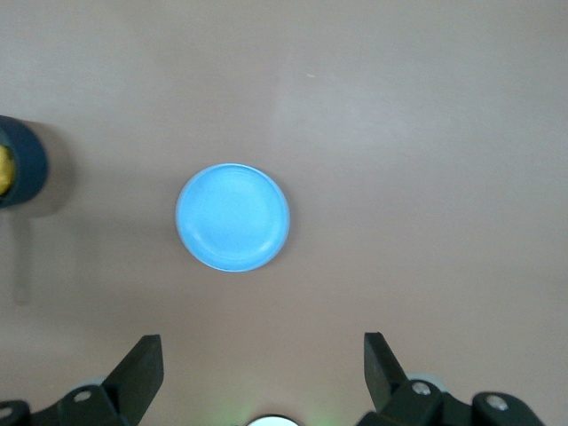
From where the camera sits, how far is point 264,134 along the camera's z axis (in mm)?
605

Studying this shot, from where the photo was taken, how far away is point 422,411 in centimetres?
9.4

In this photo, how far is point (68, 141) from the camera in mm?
615

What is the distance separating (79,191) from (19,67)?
9.02 inches

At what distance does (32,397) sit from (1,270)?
28.4 centimetres

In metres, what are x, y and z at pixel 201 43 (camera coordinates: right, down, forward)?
(-0.143, -0.290, 0.577)

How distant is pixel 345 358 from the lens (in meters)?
0.690

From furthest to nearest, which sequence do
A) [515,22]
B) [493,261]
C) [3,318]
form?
[3,318]
[493,261]
[515,22]

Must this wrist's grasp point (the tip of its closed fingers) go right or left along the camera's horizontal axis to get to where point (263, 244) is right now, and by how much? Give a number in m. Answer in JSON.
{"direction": "left", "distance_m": 0.032}

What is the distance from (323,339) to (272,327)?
4.09 inches

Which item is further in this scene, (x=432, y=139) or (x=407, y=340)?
(x=407, y=340)

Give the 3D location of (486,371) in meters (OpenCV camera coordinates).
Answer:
(0.406, 0.318, 0.688)

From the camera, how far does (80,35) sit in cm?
57.8

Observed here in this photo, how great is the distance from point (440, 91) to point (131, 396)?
0.627 meters

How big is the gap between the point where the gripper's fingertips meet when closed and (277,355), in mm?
573

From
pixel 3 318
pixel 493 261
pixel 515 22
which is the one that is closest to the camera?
pixel 515 22

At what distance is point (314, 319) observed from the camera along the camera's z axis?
67.3 centimetres

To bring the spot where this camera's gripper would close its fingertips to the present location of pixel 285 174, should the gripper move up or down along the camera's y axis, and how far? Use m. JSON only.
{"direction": "up", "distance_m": 0.132}

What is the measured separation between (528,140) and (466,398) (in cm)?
52.2

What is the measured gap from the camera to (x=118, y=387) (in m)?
0.113

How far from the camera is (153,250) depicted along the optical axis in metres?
0.652

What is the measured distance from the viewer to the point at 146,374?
0.431 ft

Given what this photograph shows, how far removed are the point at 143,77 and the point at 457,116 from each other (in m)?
0.548

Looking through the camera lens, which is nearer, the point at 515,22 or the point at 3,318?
the point at 515,22

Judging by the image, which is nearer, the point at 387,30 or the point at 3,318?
the point at 387,30

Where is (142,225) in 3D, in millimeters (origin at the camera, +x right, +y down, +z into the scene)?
(-270, 21, 643)

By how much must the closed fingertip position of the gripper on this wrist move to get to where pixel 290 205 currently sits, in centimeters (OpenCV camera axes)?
(1.9, -7.6, 46.5)
